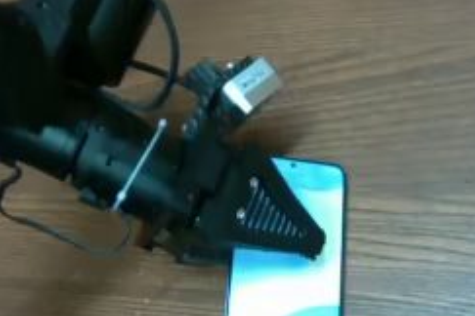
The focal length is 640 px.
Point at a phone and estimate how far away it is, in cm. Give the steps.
Location: (282, 303)
Opposite edges: (230, 274), (343, 277)
Apparent size = √((343 - 230)² + (277 - 274)²) = 113 px
True size ≈ 7.6 cm
Depth = focal length · true size / apparent size = 640 · 7.6 / 113 = 43.0 cm
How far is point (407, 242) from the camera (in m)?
0.420
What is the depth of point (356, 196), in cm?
44.2
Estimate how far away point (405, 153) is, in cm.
44.3
